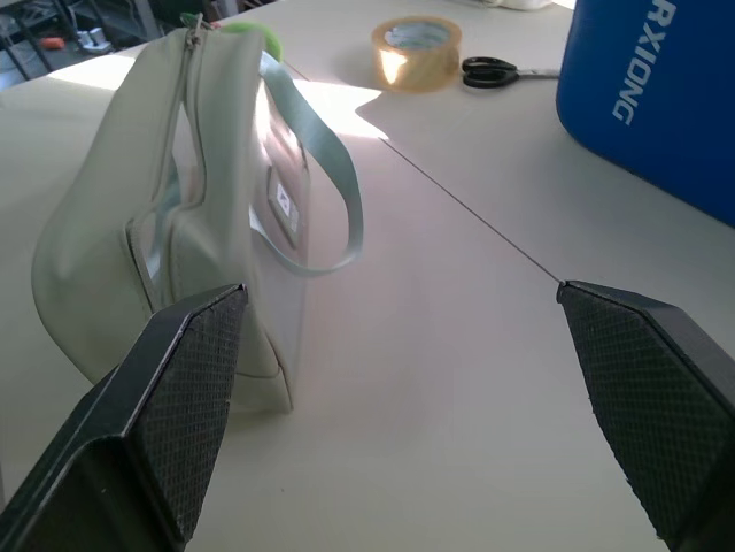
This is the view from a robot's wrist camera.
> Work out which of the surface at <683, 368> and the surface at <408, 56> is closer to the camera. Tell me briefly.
It's the surface at <683, 368>.
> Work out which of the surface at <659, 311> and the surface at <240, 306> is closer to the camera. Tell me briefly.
It's the surface at <659, 311>.
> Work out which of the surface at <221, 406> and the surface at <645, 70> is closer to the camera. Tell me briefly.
It's the surface at <221, 406>.
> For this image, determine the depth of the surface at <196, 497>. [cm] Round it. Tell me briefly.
Somewhere near 7 cm.
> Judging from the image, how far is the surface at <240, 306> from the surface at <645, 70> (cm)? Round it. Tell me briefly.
Estimated: 38 cm.
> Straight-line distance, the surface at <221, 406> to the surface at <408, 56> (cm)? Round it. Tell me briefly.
Roughly 50 cm in a straight line.
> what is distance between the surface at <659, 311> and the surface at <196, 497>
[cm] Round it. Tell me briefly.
About 8 cm, straight-line.
